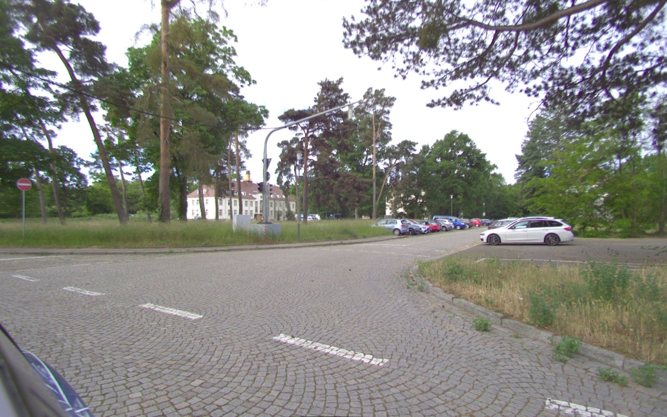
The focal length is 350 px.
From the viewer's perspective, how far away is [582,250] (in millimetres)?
15887

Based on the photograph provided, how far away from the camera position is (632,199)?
21533 mm

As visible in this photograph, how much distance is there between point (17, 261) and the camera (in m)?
12.8

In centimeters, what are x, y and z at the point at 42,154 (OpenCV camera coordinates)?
(-1593, -287, 1932)

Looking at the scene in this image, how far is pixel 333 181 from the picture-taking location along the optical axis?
38156 mm

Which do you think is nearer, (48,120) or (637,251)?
(637,251)

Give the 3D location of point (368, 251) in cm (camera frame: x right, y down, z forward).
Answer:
(188, 202, 1622)

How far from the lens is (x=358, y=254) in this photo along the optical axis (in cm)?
1501

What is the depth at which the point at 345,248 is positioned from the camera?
18136mm

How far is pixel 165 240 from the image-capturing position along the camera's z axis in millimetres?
17849

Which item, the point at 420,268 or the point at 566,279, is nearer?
the point at 566,279

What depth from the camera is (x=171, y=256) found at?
15561mm

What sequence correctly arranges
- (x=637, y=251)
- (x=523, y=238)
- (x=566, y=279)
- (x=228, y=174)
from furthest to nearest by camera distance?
(x=228, y=174) > (x=523, y=238) > (x=637, y=251) > (x=566, y=279)

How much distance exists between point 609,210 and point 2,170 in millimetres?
39975

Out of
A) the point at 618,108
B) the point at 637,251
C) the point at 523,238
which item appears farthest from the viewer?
the point at 523,238

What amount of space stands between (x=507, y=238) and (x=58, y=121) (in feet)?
85.8

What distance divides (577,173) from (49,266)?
30245mm

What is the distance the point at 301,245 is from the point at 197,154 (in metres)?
7.64

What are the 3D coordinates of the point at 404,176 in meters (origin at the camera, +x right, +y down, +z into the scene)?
(17.30, -6.87, 78.61)

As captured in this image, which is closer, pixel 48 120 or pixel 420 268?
pixel 420 268

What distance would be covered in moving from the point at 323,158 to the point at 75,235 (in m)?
20.5

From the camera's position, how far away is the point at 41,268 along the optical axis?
1071cm

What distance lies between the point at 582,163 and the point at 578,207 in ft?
10.2
